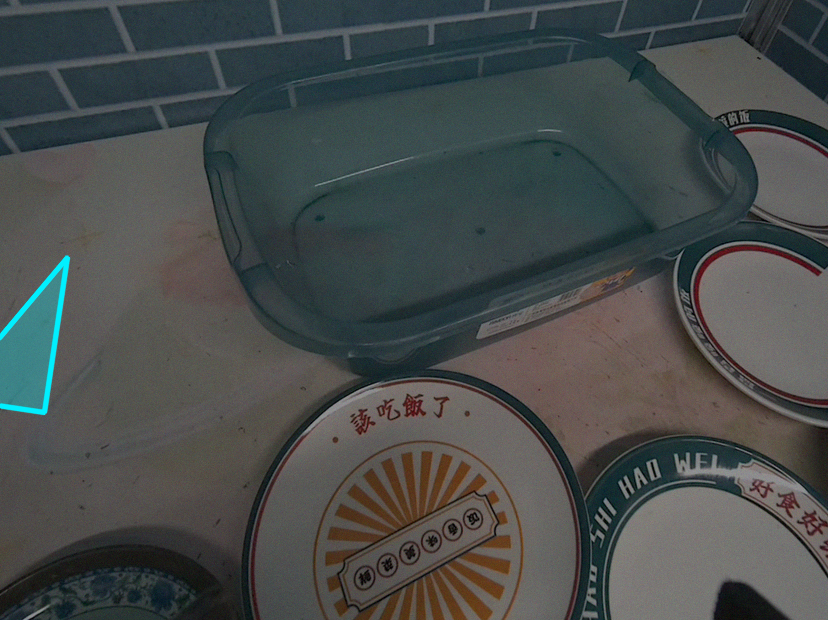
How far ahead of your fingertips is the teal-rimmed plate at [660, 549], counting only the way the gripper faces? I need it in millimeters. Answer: 135 millimeters along the approach axis.
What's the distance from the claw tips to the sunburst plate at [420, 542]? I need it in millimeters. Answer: 194 millimeters from the fingertips.
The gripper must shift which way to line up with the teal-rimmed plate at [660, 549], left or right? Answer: Going by the photo, right.
